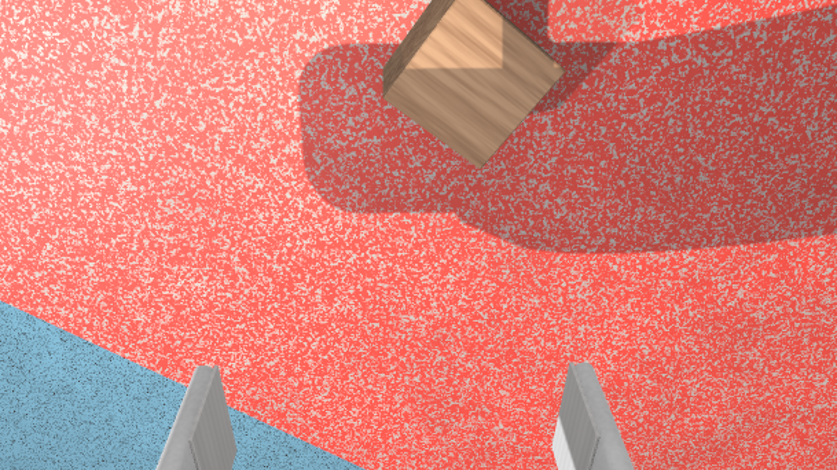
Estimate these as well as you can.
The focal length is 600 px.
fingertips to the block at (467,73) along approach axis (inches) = 6.2
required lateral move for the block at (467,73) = right
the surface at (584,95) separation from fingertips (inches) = 9.0
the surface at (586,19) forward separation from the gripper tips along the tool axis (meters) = 0.210
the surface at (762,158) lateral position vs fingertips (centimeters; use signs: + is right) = 18.9
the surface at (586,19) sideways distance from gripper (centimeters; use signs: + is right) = 8.8
